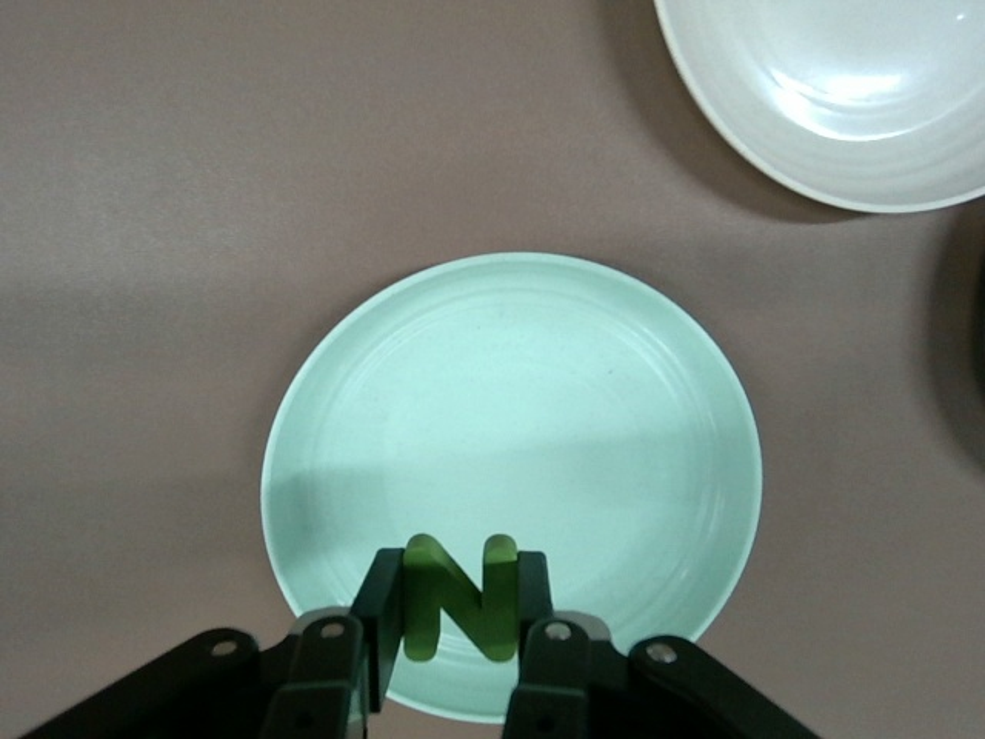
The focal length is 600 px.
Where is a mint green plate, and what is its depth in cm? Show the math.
Pixel: (531, 399)
Endpoints: (278, 417), (760, 471)
Size in the image = √((760 − 278)² + (471 − 417)²) = 485 px
Physical size ≈ 18.9 cm
Depth = focal length × physical size / size in the image = 600 × 18.9 / 485 = 23.4 cm
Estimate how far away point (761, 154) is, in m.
0.218
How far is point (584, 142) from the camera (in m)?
0.234
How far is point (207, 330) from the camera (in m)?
0.239
